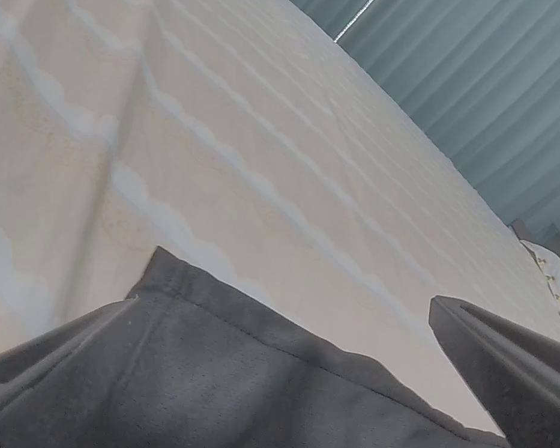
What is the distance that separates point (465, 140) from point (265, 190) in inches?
56.76

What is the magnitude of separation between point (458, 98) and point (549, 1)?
0.63 metres

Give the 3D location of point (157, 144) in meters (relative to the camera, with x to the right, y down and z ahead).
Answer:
(-0.068, -0.042, 0.162)

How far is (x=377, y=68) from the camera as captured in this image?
1245mm

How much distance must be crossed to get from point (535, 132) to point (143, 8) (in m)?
1.66

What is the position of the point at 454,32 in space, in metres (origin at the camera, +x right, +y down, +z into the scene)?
(0.764, -0.792, 1.060)

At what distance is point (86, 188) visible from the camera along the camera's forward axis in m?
0.12

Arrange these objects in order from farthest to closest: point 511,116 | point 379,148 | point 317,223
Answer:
point 511,116 → point 379,148 → point 317,223

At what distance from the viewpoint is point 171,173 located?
0.16 m

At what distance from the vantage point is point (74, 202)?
11.5 centimetres

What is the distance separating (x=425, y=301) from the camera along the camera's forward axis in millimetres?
263

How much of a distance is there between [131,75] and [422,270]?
0.979ft

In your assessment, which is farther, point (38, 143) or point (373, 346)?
point (373, 346)

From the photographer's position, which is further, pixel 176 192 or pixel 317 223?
pixel 317 223

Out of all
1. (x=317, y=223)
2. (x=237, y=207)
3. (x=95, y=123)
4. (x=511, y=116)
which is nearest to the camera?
(x=95, y=123)

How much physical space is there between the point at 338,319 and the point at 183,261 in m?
0.10

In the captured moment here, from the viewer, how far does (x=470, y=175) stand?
4.507ft

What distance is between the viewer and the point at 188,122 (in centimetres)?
19.0

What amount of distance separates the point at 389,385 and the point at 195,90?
9.14 inches

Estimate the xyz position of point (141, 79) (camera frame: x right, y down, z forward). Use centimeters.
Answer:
(-9.3, -9.1, 18.0)

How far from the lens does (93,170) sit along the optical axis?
0.418ft

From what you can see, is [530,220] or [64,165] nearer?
[64,165]

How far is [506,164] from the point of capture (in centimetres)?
129.8
